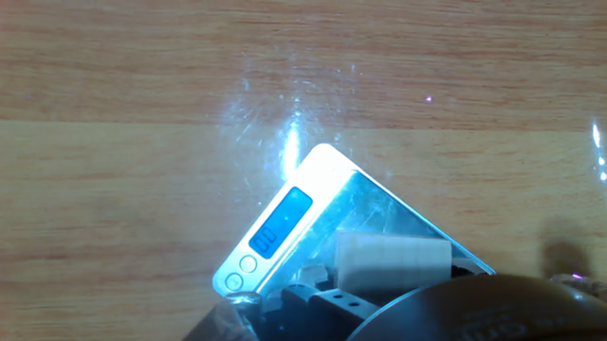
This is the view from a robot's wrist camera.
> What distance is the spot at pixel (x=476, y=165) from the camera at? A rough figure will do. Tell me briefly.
Around 25 cm.
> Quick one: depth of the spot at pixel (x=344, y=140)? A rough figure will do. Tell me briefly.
About 26 cm from the camera.
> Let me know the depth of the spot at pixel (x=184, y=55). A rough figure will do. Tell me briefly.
Depth: 27 cm.
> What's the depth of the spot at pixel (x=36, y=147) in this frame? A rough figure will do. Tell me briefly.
It's roughly 27 cm from the lens.
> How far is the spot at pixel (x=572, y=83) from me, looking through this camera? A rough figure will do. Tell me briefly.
Approximately 26 cm.
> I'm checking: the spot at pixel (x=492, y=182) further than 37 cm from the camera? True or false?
false
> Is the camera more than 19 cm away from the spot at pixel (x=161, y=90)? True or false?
true
